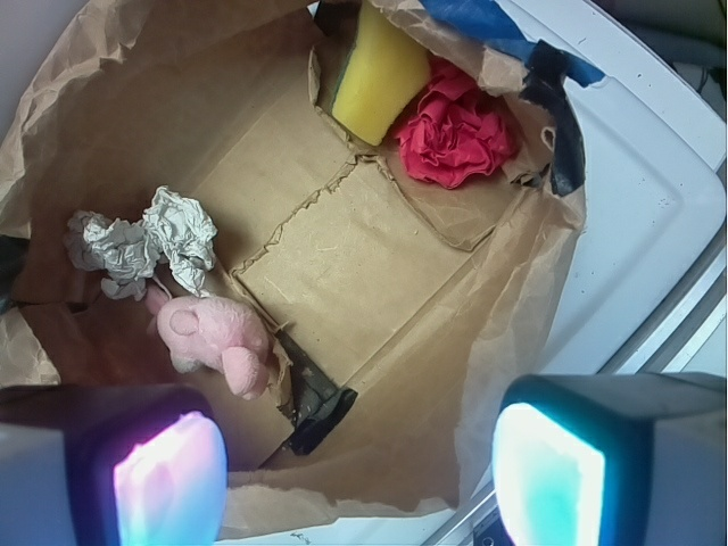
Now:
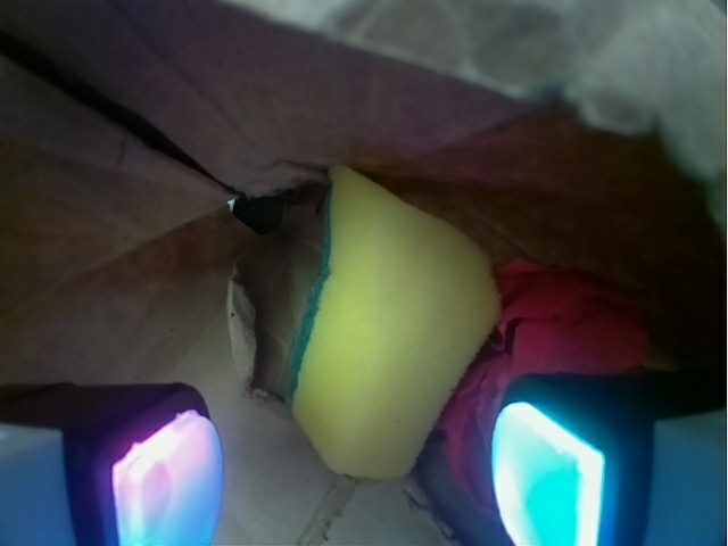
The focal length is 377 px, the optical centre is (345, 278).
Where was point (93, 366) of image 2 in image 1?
[233, 95]
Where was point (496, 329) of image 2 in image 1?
[427, 86]
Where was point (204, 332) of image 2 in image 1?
[291, 86]
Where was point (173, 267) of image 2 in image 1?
[278, 48]
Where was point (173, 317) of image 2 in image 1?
[275, 76]
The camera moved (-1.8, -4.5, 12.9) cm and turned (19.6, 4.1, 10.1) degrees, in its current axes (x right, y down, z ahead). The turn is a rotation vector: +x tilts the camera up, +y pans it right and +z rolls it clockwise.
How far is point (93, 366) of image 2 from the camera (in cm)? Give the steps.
In image 1: (233, 95)
Lens distortion: too large to triangulate
Depth ≈ 11.5 cm
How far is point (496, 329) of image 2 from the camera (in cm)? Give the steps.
In image 1: (427, 86)
Lens distortion: small
With the camera's turn undone = (427, 86) rotated by (-19.6, -4.1, -10.1) degrees = (372, 222)
Disparity in x = 372 - 496 = -124 px
Pixels from centre = 372 - 345 = 27 px
Depth = (focal length × move right - pixels from centre × move ahead) / disparity = (377 × (-1.8) - 27 × 12.9) / (-124) = (-678.6 - 348.3) / (-124) = -1026.9 / (-124) = 8.3 cm
